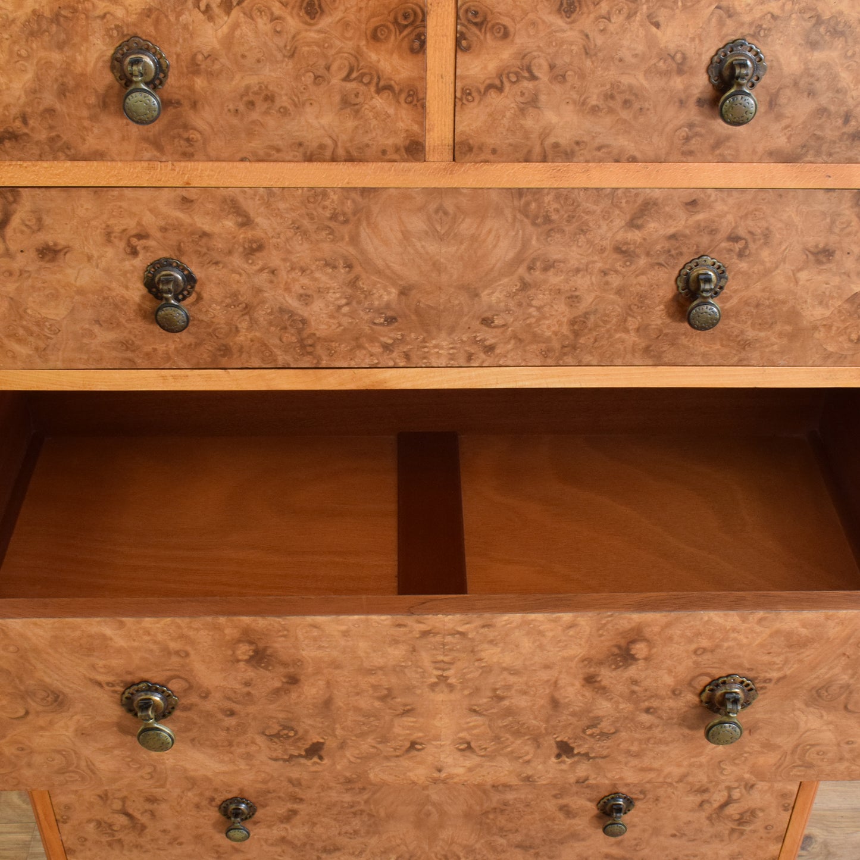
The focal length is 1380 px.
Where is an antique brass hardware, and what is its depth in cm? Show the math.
Position in the image: (140, 78)
Opposite edges: (136, 36), (144, 125)
Span in the image = sqrt((144 - 136)^2 + (125 - 36)^2) = 89 px
Physical span ≈ 6.5 cm
Depth = focal length * physical span / span in the image = 1380 * 6.5 / 89 = 100.8 cm
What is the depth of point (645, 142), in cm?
105.4
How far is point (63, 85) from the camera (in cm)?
101.7
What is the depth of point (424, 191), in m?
1.069
